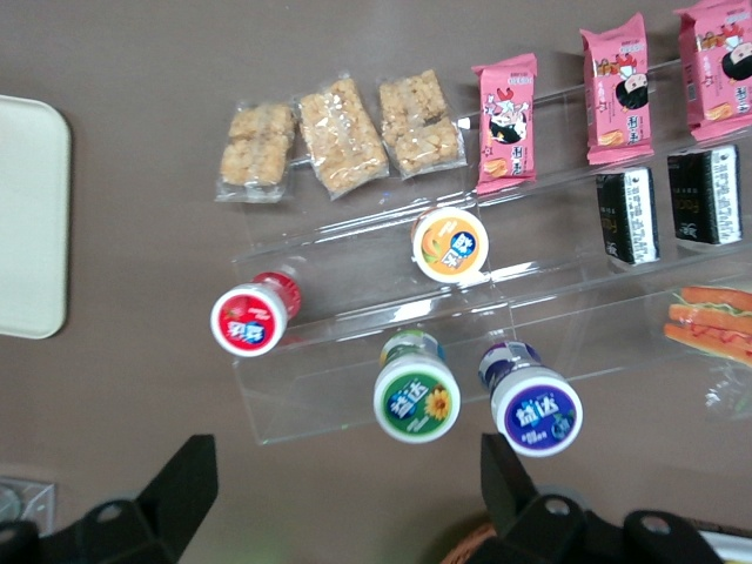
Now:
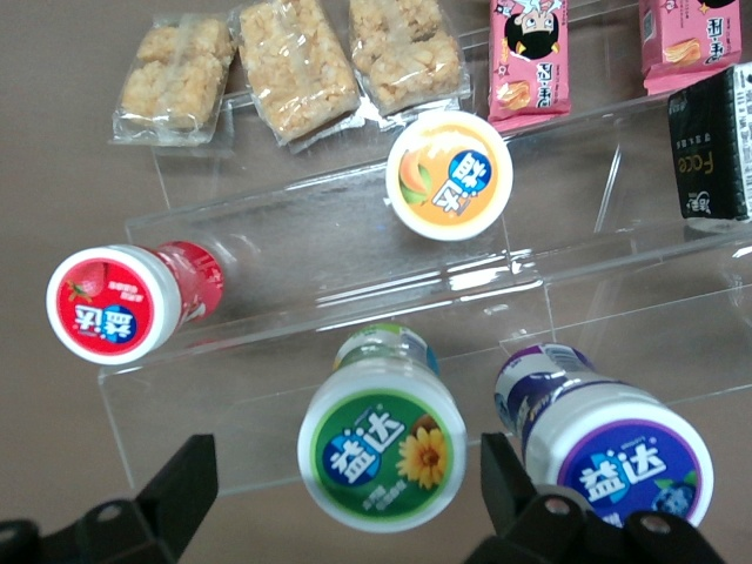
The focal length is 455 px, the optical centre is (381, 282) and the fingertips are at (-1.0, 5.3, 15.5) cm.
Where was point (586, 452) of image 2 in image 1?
[519, 401]
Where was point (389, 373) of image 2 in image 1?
[419, 363]
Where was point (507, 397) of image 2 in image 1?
[484, 373]
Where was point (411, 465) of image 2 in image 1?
[431, 408]
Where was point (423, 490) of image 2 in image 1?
[437, 421]
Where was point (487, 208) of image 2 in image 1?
[473, 264]
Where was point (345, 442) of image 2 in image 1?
[398, 397]
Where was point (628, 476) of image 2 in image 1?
[539, 413]
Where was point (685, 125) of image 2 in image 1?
[603, 199]
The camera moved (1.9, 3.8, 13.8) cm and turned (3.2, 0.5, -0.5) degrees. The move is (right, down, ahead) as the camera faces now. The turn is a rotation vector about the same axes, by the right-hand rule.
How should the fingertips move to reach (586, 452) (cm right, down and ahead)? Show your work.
Same point in image 1: (519, 401)
Lens distortion: small
With the camera's turn undone = (519, 401) rotated by (-3.2, -0.5, 0.5) degrees = (516, 429)
Parallax in x = 516 - 586 = -70 px
Pixels from centre = 516 - 381 = 135 px
Depth = (focal length * move right - pixels from centre * move ahead) / parallax = (455 * 1.9 - 135 * 13.8) / (-70) = (864.5 - 1863) / (-70) = -998.5 / (-70) = 14.3 cm
Right of the camera = (x - centre x) * depth / focal length = (586 - 381) * 14.3 / 455 = 6.4 cm
Down from the camera = (y - centre y) * depth / focal length = (452 - 282) * 14.3 / 455 = 5.3 cm
From the fingertips = (right, down, depth) - fingertips = (6.4, 5.3, 14.3) - (-1.0, 5.3, 15.5) = (7.4, 0.0, -1.2) cm
Would closing now pinch that exact spot? no
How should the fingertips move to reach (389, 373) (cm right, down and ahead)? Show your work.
Same point in image 1: (419, 363)
Lens distortion: small
With the camera's turn undone = (419, 363) rotated by (-3.2, -0.5, 0.5) degrees = (415, 390)
Parallax in x = 415 - 389 = 26 px
Pixels from centre = 415 - 381 = 34 px
Depth = (focal length * move right - pixels from centre * move ahead) / parallax = (455 * 1.9 - 34 * 13.8) / 26 = (864.5 - 469.2) / 26 = 395.3 / 26 = 15.2 cm
Right of the camera = (x - centre x) * depth / focal length = (389 - 381) * 15.2 / 455 = 0.3 cm
Down from the camera = (y - centre y) * depth / focal length = (373 - 282) * 15.2 / 455 = 3.0 cm
From the fingertips = (right, down, depth) - fingertips = (0.3, 3.0, 15.2) - (-1.0, 5.3, 15.5) = (1.3, -2.3, -0.3) cm
Would closing now pinch that exact spot? no
